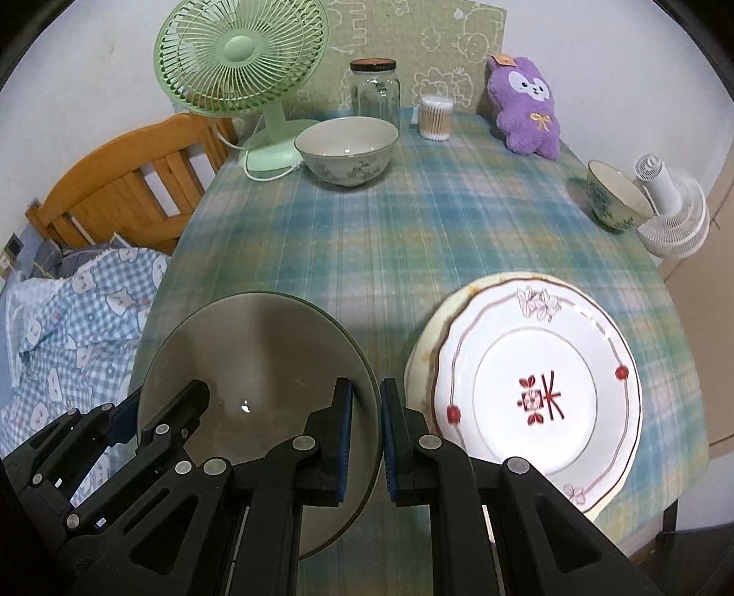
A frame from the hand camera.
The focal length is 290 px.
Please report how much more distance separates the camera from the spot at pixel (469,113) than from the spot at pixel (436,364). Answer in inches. 12.6 in
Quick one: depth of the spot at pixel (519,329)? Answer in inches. 7.8 in
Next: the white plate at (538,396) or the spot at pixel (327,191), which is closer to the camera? The white plate at (538,396)
